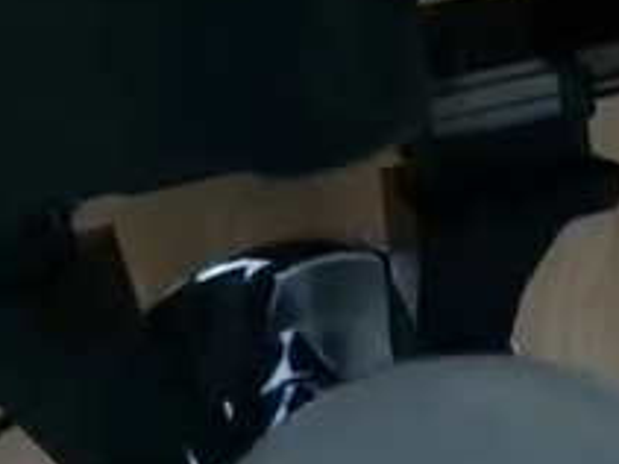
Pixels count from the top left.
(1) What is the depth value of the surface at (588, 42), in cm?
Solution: That's 13 centimeters.
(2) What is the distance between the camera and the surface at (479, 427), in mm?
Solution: 71 millimeters from the camera.
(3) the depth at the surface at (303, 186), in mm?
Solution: It's 211 millimeters away.
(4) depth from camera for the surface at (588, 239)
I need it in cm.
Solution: It's 21 centimeters away.
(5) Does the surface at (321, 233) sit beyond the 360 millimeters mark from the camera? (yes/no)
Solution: No.
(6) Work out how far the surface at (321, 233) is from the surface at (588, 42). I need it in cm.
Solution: My estimate is 9 centimeters.
